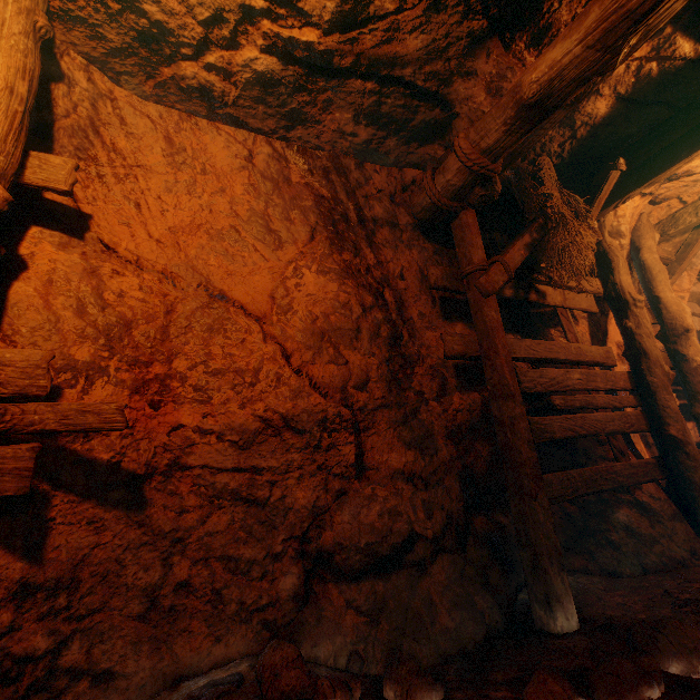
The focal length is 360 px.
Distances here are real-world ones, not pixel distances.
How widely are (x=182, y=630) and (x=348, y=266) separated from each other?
309cm

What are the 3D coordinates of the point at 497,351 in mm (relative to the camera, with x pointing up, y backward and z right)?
(-15, -3223, 1335)

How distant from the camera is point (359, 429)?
9.87 feet

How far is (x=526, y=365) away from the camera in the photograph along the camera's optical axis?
170 inches

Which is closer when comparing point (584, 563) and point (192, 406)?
point (192, 406)

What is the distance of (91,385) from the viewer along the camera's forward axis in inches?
87.4

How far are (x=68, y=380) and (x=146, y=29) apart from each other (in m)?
2.65

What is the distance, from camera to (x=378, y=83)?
323cm

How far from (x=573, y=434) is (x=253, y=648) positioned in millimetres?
3349

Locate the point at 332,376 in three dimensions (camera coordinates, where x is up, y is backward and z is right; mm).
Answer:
(-219, -2992, -147)

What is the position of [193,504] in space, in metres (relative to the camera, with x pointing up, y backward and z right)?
(-1.07, -2.47, -1.08)

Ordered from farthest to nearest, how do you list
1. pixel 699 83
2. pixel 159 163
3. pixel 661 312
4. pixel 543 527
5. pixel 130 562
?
pixel 661 312, pixel 699 83, pixel 159 163, pixel 543 527, pixel 130 562

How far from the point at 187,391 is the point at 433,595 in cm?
239

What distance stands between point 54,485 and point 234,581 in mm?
1280

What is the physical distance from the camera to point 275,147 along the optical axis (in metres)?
3.68

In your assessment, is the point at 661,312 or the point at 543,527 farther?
the point at 661,312

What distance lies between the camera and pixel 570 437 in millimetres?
3573

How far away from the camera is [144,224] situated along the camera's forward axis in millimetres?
2934

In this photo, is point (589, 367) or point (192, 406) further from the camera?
point (589, 367)

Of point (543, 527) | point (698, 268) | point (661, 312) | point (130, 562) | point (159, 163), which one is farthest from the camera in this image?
point (698, 268)

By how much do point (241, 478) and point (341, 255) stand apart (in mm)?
2236

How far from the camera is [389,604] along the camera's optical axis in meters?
2.55

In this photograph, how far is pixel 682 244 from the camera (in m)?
5.58
